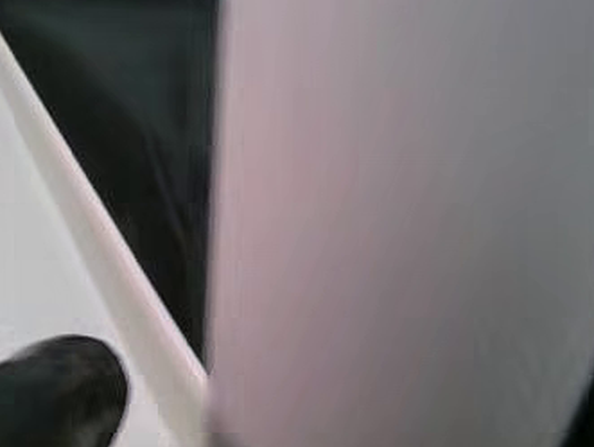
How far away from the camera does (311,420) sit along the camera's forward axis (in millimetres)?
61

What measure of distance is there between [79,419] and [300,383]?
0.031 meters

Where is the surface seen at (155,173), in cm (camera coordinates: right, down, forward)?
(-6.2, -2.2, 31.6)

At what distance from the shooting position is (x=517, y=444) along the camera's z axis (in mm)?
62

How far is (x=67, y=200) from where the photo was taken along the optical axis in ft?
0.873

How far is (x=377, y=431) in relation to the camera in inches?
2.32

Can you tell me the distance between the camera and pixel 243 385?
66mm

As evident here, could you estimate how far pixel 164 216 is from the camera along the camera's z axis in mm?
279

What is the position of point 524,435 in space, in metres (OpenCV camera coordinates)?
(0.020, 0.018, 0.062)

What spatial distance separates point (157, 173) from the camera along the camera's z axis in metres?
0.317

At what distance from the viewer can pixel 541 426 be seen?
0.062 meters

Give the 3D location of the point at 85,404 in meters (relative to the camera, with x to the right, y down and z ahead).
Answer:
(-0.024, 0.021, 0.080)

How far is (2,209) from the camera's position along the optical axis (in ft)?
0.848
